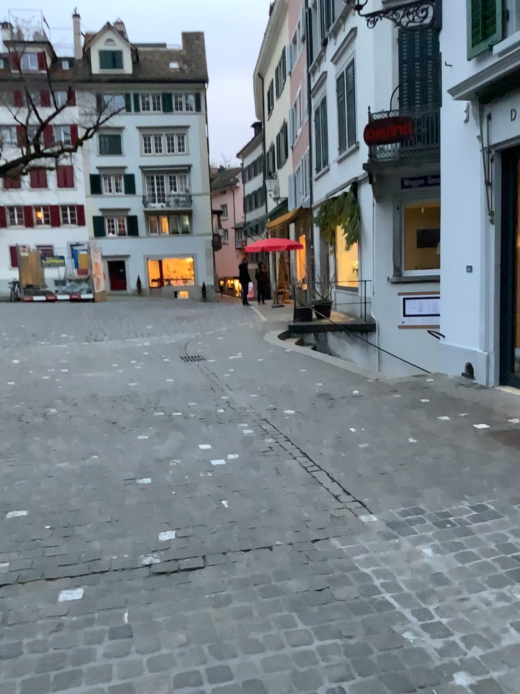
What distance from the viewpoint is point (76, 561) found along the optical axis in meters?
2.66

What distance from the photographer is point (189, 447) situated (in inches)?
173

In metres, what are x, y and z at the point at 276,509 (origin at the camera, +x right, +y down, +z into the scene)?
(0.10, 0.96, 3.24)

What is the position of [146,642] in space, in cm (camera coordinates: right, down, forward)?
(-40, 109, 206)

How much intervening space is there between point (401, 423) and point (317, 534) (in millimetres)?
2115

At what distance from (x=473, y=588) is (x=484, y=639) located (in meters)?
0.33

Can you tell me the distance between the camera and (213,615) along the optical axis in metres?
2.22

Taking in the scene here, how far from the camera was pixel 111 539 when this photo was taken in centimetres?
288

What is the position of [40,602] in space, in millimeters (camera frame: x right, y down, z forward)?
(-883, 1061, 2326)

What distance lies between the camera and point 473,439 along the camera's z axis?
4.27m

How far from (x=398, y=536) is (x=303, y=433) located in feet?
6.09

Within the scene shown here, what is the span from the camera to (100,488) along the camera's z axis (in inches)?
141

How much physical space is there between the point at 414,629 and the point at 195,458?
89.9 inches

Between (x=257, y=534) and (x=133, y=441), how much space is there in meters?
1.89

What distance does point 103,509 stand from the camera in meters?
3.25

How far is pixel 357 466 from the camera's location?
12.8ft

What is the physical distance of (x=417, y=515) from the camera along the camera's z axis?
3.10 meters
